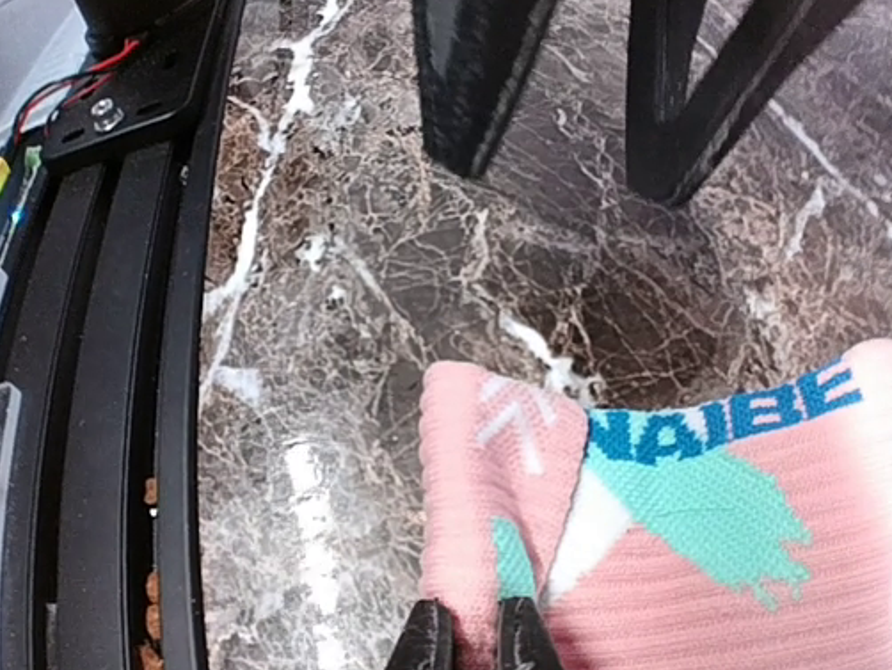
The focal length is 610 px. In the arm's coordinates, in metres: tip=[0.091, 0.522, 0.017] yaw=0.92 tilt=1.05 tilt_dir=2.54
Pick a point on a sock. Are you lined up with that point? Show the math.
Sock: at (816, 557)
Spot straight below the gripper: (475, 626)
Error right in the image ≈ 0.062 m
Error up in the image ≈ 0.006 m
Image right, in the arm's axes = (cos(yaw), sin(yaw)) = (cos(0.92), sin(0.92)) = (0.606, 0.796)
Image up, in the arm's axes = (-sin(yaw), cos(yaw)) = (-0.796, 0.606)
Move = error right × image right + error up × image up = 0.062 × (0.606, 0.796) + 0.006 × (-0.796, 0.606) = (0.033, 0.053) m
Target = tip + move = (0.091, 0.522) + (0.033, 0.053) = (0.124, 0.575) m
Length of the move = √(0.033² + 0.053²) = 0.062 m
Lined up (within 0.02 m)? 0.062 ≥ 0.02, so no
